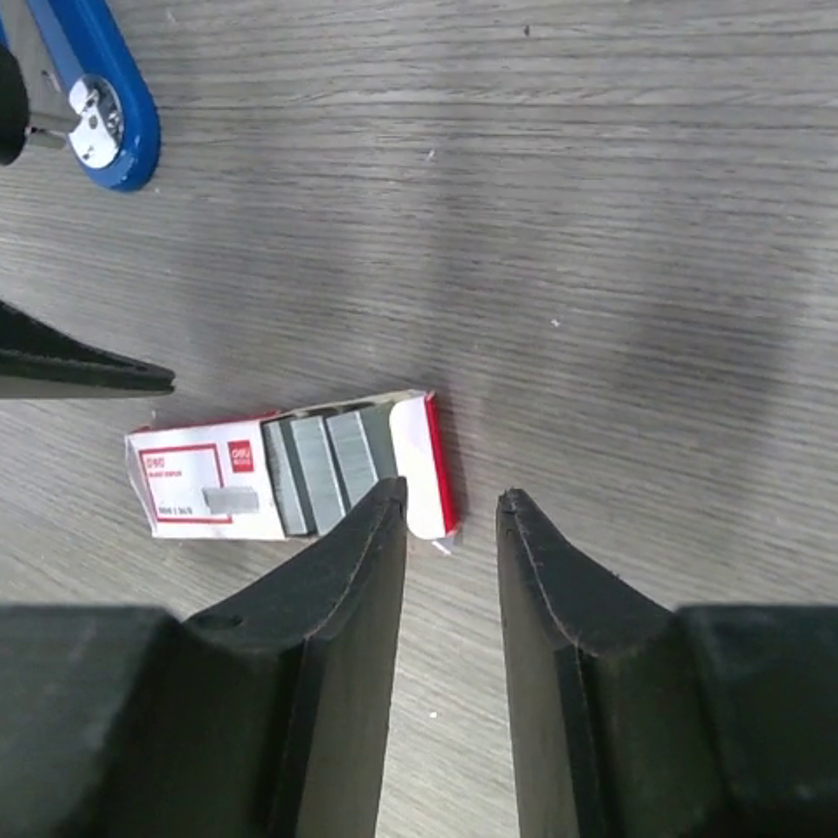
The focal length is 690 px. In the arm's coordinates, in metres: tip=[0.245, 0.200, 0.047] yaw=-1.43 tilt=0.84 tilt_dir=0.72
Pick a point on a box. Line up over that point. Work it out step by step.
Box: at (271, 475)
Spot straight below the gripper: (517, 466)
Gap right in the picture ≈ -0.077 m
Gap up in the picture ≈ -0.012 m
Picture right, in the arm's axes = (cos(yaw), sin(yaw)) = (cos(-1.43), sin(-1.43)) = (0.140, -0.990)
Picture up, in the arm's axes = (-sin(yaw), cos(yaw)) = (0.990, 0.140)
Move = gap right × picture right + gap up × picture up = -0.077 × (0.140, -0.990) + (-0.012) × (0.990, 0.140) = (-0.023, 0.075) m
Target = tip + move = (0.245, 0.200) + (-0.023, 0.075) = (0.222, 0.275) m
Length of the move = √((-0.023)² + 0.075²) = 0.078 m
Lined up before the move (within 0.02 m)? 0.078 ≥ 0.02, so no
